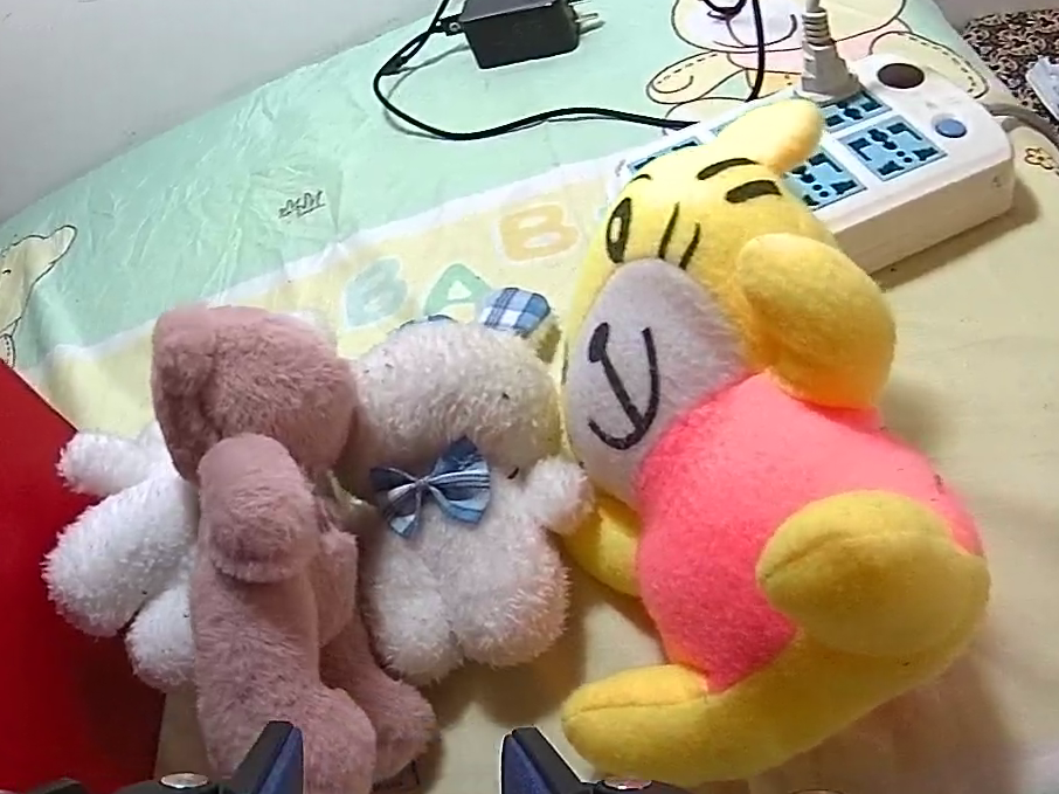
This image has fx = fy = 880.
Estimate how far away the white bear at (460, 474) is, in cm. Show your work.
Actual size ≈ 11.2 cm
Endpoints: (428, 319), (500, 665)
Size in the image = √((500 − 428)² + (665 − 319)²) = 353 px
Distance from the camera = focal length × actual size ÷ size in the image = 880 × 11.2 ÷ 353 = 27.9 cm
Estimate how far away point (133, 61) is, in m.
0.59
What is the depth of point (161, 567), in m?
0.27
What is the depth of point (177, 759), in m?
0.32
